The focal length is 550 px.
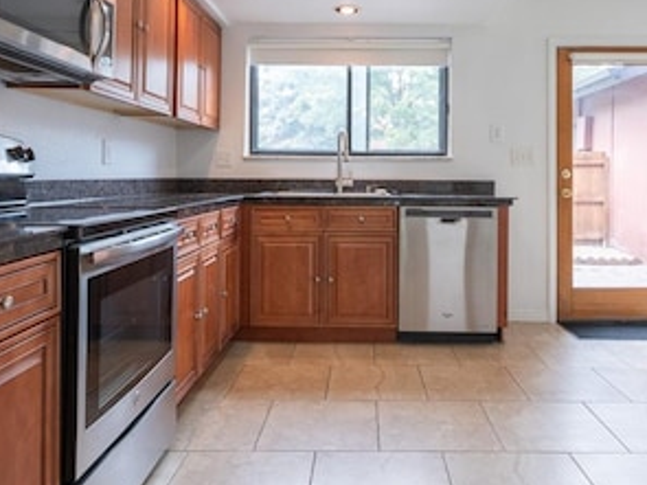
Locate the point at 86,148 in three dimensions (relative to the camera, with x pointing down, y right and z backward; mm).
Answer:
(-486, -1159, -2804)

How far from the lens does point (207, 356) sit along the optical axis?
2.86 metres

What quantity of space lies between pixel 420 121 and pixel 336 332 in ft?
5.40

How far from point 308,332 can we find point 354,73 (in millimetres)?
1880

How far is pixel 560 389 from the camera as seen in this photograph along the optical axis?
271cm

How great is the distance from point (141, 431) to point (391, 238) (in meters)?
1.93

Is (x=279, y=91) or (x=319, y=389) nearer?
(x=319, y=389)

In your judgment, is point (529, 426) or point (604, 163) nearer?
point (529, 426)

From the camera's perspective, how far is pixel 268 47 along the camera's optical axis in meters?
3.91

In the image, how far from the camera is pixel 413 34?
3.82 metres

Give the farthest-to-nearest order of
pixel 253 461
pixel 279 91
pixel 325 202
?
1. pixel 279 91
2. pixel 325 202
3. pixel 253 461

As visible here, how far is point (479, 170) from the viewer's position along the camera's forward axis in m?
3.91

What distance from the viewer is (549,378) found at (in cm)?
285

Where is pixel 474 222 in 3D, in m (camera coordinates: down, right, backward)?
(-0.14, 0.95, -3.39)

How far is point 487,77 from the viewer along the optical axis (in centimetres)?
382

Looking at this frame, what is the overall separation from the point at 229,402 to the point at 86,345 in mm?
1206

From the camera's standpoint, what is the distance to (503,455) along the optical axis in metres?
2.09

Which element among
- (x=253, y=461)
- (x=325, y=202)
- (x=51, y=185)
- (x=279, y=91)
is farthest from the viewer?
(x=279, y=91)

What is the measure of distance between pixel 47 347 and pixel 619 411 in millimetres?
2264

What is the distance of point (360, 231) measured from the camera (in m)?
3.44

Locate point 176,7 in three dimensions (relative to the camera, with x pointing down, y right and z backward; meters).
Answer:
(-1.31, -0.81, -2.99)

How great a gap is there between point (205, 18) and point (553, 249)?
288 centimetres

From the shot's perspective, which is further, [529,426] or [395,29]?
[395,29]
